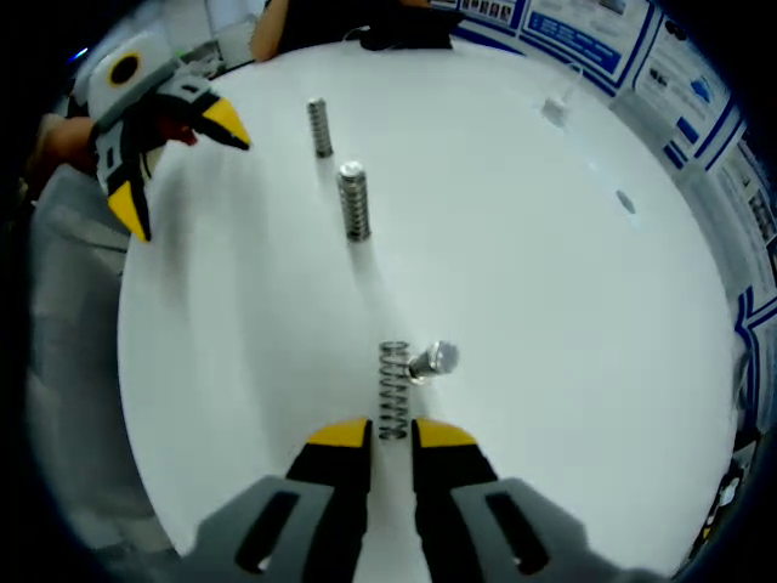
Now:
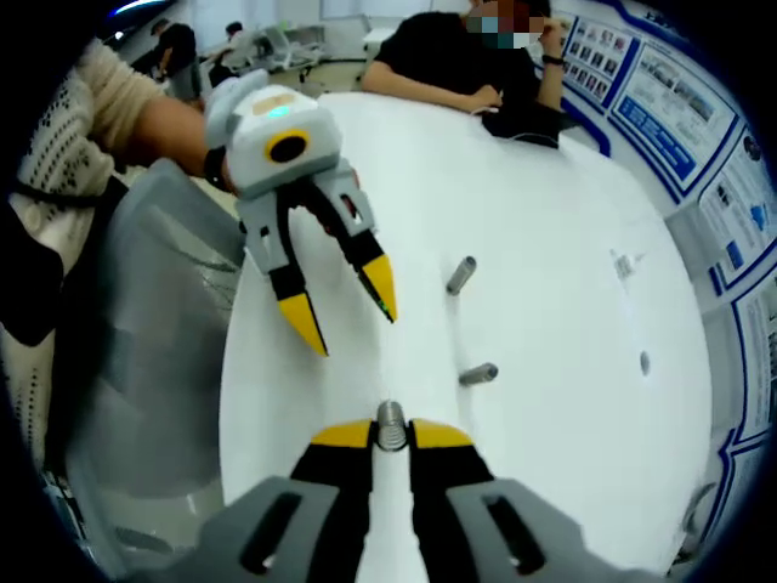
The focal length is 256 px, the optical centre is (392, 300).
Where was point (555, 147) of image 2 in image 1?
[447, 48]
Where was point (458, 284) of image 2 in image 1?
[318, 138]
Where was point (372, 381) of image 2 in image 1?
[232, 273]
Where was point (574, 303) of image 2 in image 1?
[496, 139]
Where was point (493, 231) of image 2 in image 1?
[370, 103]
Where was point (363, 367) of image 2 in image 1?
[223, 261]
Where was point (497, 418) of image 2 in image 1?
[423, 273]
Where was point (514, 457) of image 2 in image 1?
[479, 329]
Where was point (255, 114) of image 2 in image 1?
moved
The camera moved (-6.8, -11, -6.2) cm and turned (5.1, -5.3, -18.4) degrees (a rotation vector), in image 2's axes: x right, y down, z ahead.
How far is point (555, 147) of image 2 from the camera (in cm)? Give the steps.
In image 1: (447, 48)
Lens distortion: too large to triangulate
Estimated depth ≈ 47.2 cm
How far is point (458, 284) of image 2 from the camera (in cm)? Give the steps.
In image 1: (318, 138)
Lens distortion: too large to triangulate
Estimated depth ≈ 24.9 cm
